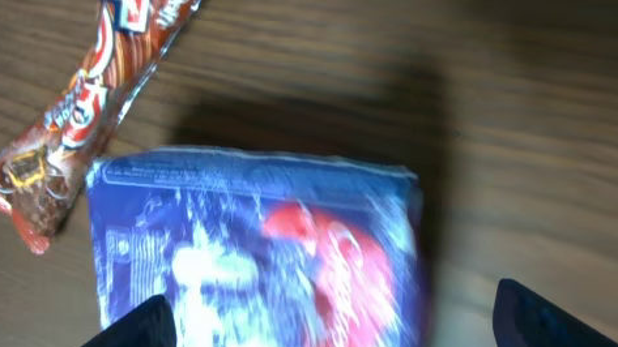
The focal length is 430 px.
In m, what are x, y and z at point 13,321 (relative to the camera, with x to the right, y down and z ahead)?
(-0.177, 0.089, 0.259)

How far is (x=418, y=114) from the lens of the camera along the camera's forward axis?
0.170m

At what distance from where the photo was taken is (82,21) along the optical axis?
0.683 feet

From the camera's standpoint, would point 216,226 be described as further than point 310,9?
No

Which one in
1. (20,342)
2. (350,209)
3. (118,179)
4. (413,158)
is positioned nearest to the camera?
(350,209)

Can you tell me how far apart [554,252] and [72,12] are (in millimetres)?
244

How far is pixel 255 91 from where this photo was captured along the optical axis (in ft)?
0.623

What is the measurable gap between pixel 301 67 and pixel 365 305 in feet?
0.341

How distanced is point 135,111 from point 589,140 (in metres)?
0.199

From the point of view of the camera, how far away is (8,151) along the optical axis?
0.210 meters

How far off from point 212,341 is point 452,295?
0.100 meters

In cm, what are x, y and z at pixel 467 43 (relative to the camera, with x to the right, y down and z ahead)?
(6.1, -5.0, 16.0)

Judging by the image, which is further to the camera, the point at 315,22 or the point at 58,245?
the point at 58,245

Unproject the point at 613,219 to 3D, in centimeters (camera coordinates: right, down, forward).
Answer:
(11.5, 1.8, 15.5)

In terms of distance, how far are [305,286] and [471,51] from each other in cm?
10.8

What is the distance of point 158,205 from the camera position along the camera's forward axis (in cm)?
14.2

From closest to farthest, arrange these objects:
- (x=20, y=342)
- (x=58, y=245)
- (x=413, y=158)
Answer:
1. (x=413, y=158)
2. (x=58, y=245)
3. (x=20, y=342)

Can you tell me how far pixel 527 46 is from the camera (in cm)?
15.4

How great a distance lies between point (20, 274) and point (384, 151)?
224 millimetres

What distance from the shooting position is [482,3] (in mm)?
156

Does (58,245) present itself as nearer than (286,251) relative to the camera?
No

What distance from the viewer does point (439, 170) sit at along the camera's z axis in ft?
0.562

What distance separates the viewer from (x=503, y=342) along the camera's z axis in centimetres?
9.2
